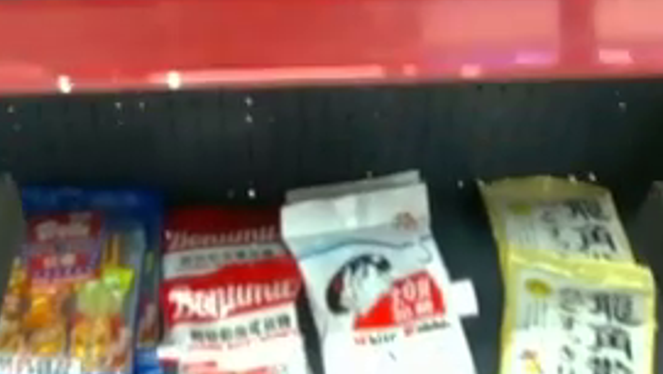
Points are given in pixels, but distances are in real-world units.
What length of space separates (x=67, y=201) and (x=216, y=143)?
0.155m

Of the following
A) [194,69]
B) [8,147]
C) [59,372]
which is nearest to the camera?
[194,69]

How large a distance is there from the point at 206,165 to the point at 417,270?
23.3 cm

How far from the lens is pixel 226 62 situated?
0.347m

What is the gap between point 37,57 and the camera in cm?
33.9

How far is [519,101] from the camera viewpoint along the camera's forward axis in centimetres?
79.1

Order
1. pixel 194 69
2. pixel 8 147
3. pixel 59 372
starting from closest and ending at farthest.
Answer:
pixel 194 69 < pixel 59 372 < pixel 8 147

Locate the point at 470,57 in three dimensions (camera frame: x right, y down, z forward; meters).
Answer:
(0.060, -0.055, 0.361)

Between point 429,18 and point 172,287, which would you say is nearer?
point 429,18

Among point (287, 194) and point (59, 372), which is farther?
point (287, 194)

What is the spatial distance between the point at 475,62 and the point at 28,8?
0.630 ft

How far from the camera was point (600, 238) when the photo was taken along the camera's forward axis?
2.590ft

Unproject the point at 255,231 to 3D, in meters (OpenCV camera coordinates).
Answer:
(-0.073, 0.043, 0.759)

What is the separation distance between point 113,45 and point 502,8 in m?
0.167

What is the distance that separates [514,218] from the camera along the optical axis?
0.806 metres

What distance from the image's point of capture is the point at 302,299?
70.5 cm

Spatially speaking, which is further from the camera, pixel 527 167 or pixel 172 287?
pixel 527 167

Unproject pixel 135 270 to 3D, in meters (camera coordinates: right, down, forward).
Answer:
(-0.177, 0.076, 0.717)

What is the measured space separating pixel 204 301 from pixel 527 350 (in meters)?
0.276

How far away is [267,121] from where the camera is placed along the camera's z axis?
76.9cm

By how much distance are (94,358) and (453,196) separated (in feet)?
1.301

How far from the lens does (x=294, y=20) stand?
34.7 cm

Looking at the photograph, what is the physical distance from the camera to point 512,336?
0.698 meters
